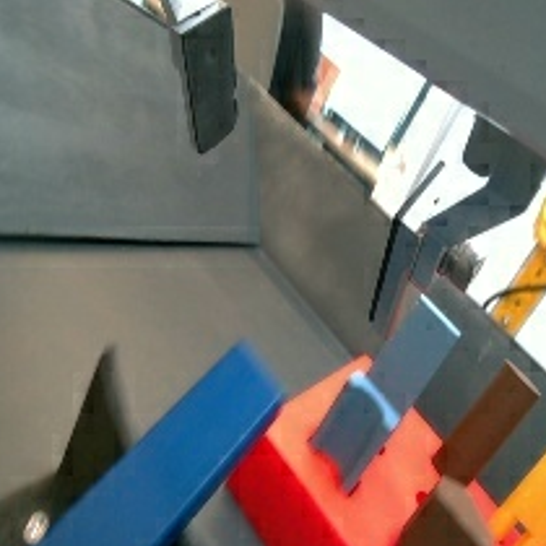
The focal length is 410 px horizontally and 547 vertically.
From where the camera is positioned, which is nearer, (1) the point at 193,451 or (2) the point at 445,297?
(1) the point at 193,451

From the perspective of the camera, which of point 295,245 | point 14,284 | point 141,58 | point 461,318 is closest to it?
point 14,284

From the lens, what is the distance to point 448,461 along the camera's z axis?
37.1cm

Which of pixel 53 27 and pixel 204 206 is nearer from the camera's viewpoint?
pixel 53 27

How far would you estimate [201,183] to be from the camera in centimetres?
53.8

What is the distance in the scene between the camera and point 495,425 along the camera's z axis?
0.35 meters

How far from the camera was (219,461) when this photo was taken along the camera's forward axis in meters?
0.17

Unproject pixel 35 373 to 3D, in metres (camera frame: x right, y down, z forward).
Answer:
(-0.155, 0.049, 0.261)

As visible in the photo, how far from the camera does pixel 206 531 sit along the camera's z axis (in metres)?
0.26

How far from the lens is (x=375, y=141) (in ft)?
6.21

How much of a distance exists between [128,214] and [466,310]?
42.5cm

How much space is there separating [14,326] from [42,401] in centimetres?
5.4

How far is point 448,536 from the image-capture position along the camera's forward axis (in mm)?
239

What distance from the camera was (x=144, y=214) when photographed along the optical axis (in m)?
0.45

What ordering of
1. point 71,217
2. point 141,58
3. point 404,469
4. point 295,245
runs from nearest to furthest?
point 404,469 → point 71,217 → point 141,58 → point 295,245

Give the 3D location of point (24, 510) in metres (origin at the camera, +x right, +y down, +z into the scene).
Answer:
(-0.123, 0.088, 0.196)

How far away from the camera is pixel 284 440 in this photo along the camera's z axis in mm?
278

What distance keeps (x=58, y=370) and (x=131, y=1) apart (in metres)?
0.34

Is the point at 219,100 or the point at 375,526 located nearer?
the point at 219,100

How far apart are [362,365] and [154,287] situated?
8.91 inches

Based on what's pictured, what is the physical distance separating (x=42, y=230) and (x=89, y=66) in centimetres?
14.2

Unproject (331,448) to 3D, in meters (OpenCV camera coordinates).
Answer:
(0.042, 0.095, 0.290)

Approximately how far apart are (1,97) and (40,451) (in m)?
0.23
